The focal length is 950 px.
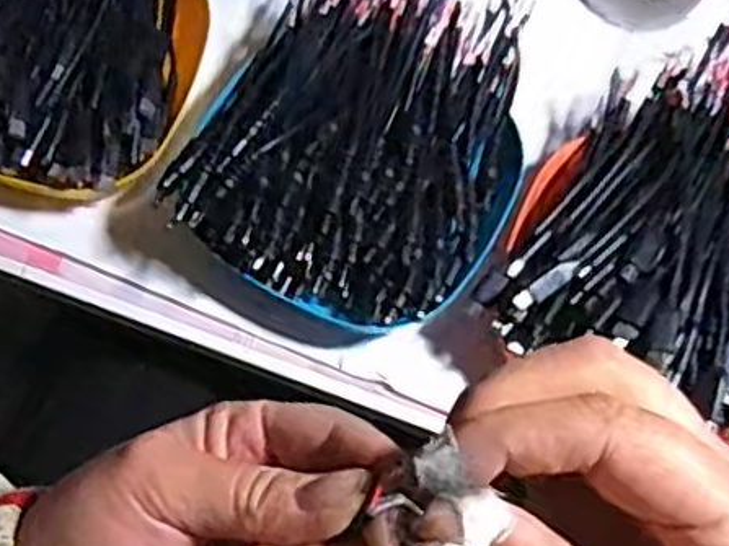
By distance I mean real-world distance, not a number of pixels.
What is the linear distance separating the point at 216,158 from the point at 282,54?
0.213 ft

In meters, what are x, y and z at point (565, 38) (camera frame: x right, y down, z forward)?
(0.096, -0.115, 0.527)

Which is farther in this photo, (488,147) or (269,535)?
(488,147)

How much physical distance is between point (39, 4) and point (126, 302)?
5.51 inches

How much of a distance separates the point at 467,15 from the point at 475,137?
60 mm

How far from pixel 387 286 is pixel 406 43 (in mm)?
111

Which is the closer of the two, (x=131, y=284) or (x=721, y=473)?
(x=721, y=473)

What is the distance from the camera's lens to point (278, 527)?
22.3 cm

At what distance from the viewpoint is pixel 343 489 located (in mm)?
218

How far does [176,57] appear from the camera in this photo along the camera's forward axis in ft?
1.484

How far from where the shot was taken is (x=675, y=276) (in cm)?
40.3

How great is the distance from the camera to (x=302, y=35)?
0.448 m

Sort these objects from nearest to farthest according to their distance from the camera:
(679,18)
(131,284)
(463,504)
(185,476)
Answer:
(463,504), (185,476), (131,284), (679,18)

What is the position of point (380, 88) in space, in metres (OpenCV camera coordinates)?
(0.004, -0.078, 0.435)

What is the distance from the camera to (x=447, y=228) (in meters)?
0.428

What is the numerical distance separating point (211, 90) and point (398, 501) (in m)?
0.316

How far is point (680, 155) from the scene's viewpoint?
0.432m

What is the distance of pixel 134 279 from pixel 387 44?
153mm

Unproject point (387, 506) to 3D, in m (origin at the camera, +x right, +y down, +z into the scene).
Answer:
(0.005, 0.052, 0.214)

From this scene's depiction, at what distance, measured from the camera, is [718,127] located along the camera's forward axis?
441mm

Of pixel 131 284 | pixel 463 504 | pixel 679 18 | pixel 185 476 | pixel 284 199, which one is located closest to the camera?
pixel 463 504

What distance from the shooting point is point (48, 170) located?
41.0 centimetres
